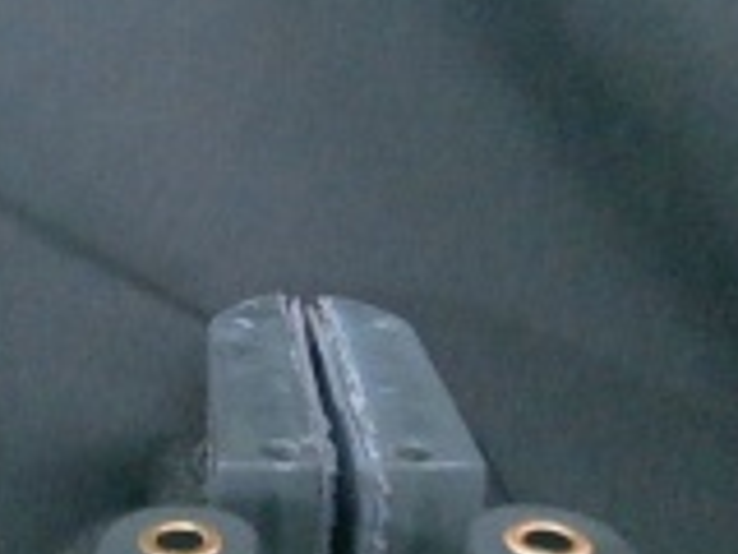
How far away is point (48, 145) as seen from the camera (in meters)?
0.14

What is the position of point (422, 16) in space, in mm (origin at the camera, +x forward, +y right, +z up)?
(150, 7, 38)

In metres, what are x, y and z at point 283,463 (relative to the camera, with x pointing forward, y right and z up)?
(0.079, -0.007, -0.015)

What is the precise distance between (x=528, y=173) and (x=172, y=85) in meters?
0.05

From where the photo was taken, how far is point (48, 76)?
144 mm

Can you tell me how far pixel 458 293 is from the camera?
4.91 inches

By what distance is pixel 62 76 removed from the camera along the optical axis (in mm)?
144

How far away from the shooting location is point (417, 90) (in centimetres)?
13.9

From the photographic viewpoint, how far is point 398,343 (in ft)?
0.33

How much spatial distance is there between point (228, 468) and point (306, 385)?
1.4 cm

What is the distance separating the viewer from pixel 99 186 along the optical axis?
135 mm

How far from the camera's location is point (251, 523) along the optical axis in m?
0.08

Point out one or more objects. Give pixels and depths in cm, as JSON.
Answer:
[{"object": "cloth", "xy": [394, 43], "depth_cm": 14.8}]

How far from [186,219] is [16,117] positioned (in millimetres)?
33
